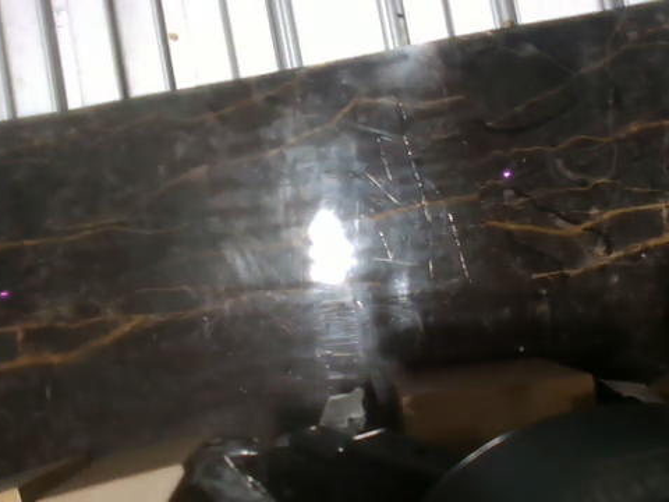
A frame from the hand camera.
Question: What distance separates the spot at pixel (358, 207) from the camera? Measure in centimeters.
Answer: 25.1 cm

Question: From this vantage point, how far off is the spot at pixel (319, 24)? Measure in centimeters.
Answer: 26.1 cm

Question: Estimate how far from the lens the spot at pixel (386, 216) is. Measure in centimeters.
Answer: 25.1 cm

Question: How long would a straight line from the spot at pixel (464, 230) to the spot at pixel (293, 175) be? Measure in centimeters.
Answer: 7.2 cm

